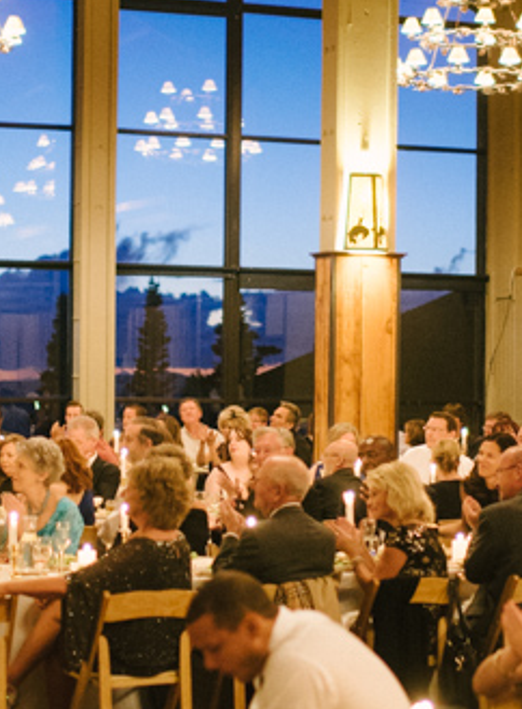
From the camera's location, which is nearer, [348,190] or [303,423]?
[348,190]

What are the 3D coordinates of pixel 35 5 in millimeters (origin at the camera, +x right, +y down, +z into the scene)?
(-2152, -3335, 15024)

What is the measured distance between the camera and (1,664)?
19.1 ft

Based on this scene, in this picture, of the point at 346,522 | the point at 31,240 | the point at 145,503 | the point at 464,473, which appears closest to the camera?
the point at 145,503

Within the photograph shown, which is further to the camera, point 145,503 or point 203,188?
point 203,188

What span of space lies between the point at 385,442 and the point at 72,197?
659cm

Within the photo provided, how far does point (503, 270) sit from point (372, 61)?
518 centimetres

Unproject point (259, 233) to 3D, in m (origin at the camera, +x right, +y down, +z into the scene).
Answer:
(-0.01, -1.21, 15.85)

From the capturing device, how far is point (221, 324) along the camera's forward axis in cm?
1572

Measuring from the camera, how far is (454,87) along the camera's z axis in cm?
1365

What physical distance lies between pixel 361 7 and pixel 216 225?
4118 millimetres

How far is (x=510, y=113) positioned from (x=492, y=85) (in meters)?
3.23

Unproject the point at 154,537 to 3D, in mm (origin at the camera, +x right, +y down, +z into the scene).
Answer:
(-400, 687, 5908)

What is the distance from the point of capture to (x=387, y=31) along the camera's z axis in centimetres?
1204

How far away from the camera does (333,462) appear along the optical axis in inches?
331

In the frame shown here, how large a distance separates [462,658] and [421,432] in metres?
4.84

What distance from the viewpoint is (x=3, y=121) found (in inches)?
587

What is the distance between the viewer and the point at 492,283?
1680 cm

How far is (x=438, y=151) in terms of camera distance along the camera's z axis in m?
16.7

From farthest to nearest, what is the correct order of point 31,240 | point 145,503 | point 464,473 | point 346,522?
1. point 31,240
2. point 464,473
3. point 346,522
4. point 145,503

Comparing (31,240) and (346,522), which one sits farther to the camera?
(31,240)

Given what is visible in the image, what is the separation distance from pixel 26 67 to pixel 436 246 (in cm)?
471

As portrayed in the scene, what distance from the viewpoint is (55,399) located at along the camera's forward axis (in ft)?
49.5
